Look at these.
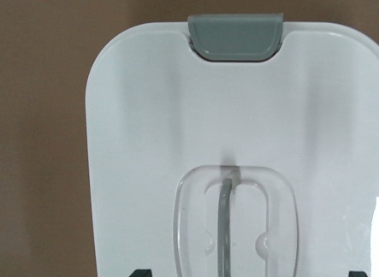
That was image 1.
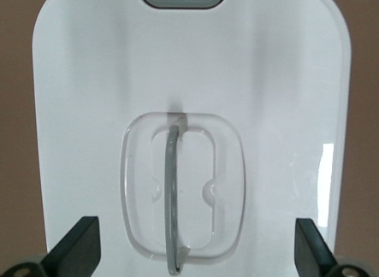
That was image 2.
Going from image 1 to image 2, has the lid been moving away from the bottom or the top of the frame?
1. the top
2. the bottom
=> 2. the bottom
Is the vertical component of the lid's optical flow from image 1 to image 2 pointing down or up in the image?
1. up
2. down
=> 1. up
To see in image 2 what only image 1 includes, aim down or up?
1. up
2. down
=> 1. up
